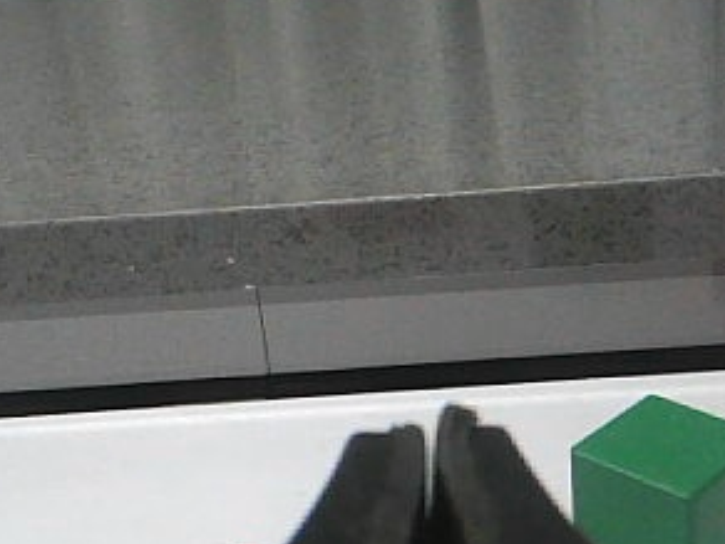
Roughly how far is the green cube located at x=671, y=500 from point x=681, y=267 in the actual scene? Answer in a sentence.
Point x=681, y=267 lies at a distance from the green cube located at x=671, y=500 of about 17.0 cm.
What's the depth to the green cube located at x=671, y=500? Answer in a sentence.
From the lens, the green cube located at x=671, y=500 is about 39.2 cm away.
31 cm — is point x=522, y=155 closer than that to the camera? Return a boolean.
False
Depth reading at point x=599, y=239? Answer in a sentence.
The range from the camera to point x=599, y=239 is 53.3 cm.
